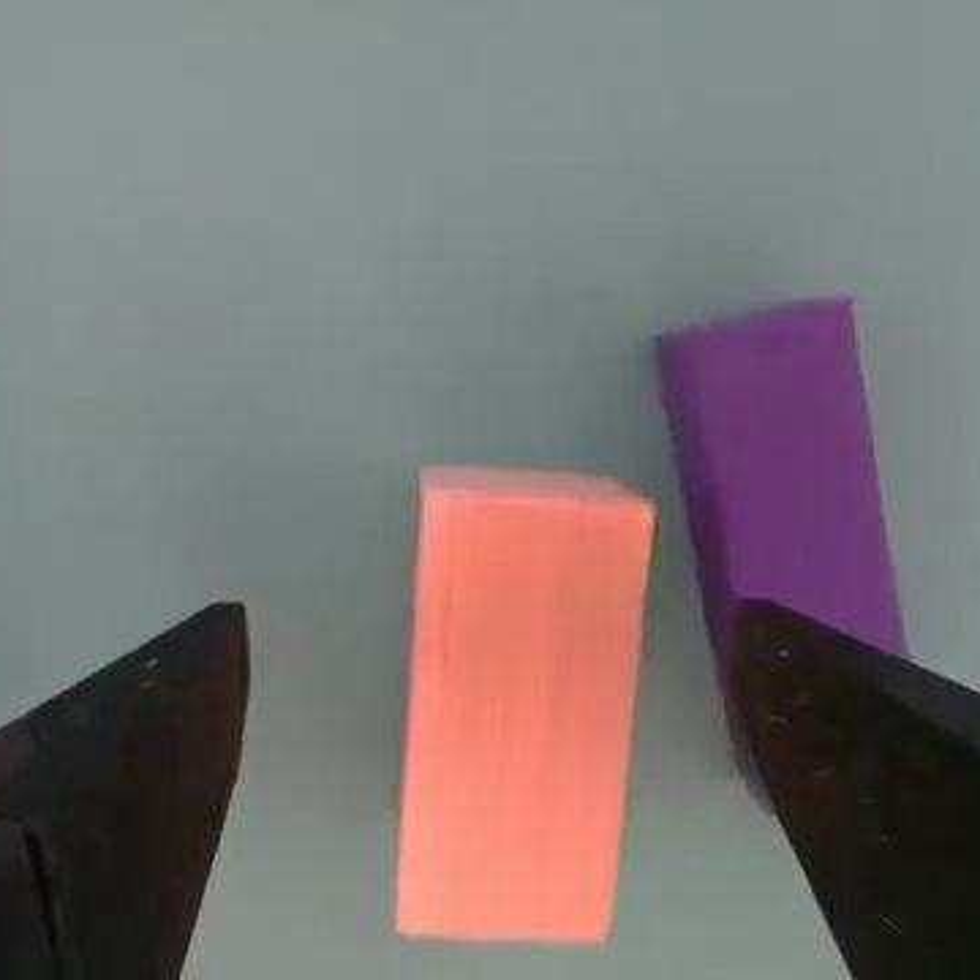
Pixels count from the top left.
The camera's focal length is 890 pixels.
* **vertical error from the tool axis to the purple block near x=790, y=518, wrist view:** Up by 1.3 cm
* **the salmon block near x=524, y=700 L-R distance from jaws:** Right by 0.4 cm
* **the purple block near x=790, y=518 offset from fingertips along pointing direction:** 1.4 cm
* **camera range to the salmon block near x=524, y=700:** 10.6 cm
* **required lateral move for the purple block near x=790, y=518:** Right
